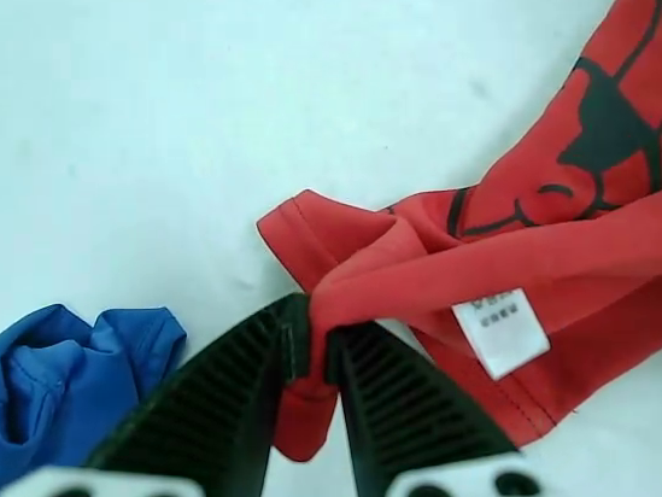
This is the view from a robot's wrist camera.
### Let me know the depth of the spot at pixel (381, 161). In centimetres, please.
~23 centimetres.

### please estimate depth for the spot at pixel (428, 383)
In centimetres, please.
~10 centimetres.

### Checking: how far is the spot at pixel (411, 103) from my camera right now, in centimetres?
~22 centimetres.

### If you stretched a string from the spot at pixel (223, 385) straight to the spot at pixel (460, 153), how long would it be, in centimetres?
~15 centimetres.

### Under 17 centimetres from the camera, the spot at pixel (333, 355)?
Yes.

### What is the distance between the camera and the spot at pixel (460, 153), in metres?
~0.21 metres.

